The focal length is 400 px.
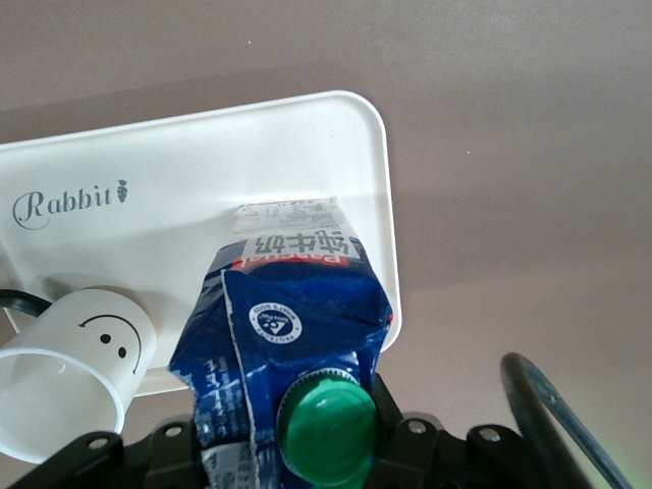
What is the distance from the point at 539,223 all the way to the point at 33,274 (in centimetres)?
40.6

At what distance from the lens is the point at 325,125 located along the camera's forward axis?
0.914 feet

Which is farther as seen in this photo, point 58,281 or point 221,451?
point 58,281

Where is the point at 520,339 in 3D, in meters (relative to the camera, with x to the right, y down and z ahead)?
(0.180, 0.088, 0.368)

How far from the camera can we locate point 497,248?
0.331 m

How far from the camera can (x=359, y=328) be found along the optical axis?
132mm

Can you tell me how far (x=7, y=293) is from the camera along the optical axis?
0.284 metres

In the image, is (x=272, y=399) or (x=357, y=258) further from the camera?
(x=357, y=258)

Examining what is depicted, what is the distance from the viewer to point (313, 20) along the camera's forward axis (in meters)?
0.259

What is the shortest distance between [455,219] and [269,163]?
154mm

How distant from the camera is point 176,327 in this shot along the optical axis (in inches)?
12.86

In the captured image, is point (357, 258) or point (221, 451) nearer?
point (221, 451)

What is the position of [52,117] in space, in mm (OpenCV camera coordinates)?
(-189, -88, 268)

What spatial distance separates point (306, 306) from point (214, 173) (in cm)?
18.3

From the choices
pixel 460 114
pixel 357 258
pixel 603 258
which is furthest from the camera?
pixel 603 258

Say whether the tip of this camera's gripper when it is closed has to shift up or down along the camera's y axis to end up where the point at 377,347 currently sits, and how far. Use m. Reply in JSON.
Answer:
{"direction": "up", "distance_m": 0.026}

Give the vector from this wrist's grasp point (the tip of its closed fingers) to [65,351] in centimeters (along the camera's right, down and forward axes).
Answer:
(-14.9, 0.5, 7.3)

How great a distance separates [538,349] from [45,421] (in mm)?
414

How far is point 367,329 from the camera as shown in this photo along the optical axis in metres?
0.132

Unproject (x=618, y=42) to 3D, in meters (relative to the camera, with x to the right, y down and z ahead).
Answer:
(0.206, -0.145, 0.278)

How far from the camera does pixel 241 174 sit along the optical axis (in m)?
0.287

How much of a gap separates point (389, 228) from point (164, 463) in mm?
242

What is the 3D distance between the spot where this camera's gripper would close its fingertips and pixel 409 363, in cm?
22.7

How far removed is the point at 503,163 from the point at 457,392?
0.224 m

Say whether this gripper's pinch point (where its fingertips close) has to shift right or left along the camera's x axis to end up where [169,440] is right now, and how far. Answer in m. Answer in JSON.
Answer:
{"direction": "left", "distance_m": 0.033}

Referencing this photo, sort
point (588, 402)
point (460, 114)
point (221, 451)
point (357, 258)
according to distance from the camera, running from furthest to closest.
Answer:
point (588, 402) → point (460, 114) → point (357, 258) → point (221, 451)

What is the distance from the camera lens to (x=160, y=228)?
297 mm
